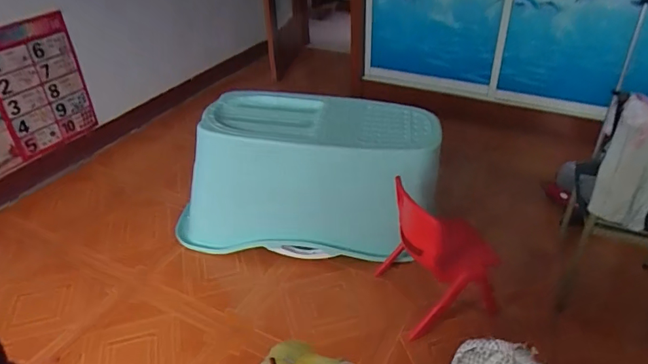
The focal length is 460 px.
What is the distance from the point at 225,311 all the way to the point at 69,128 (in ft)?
4.763

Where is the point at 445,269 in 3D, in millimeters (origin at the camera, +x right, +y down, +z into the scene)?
(394, 284, 1493)

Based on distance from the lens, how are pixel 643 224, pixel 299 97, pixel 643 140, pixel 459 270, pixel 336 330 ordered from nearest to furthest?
pixel 643 140, pixel 643 224, pixel 459 270, pixel 336 330, pixel 299 97

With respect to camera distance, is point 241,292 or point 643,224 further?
point 241,292

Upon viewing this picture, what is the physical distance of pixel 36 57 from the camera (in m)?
2.206

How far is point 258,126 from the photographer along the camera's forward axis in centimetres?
178.7

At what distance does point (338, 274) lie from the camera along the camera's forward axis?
176.3 cm

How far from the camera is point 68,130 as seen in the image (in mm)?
2420

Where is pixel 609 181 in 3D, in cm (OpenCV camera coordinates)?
(76.4, -0.1, 123.2)

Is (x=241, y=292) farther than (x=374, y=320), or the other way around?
(x=241, y=292)

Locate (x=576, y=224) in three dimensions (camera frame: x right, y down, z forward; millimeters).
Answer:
(969, 164, 1761)

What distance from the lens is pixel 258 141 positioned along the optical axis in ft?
5.541

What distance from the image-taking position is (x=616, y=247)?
1708 millimetres

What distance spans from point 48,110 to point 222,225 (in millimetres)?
1190

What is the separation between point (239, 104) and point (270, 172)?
0.370 meters

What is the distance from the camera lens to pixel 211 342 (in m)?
1.588

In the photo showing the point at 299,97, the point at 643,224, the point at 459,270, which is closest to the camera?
the point at 643,224

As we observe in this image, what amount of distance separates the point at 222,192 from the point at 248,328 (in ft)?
1.777

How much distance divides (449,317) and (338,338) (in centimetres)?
39.7

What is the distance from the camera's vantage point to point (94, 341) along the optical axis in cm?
160.3

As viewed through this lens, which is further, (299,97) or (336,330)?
(299,97)

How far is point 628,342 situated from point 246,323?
52.47 inches

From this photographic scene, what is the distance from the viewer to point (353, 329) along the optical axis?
64.12 inches
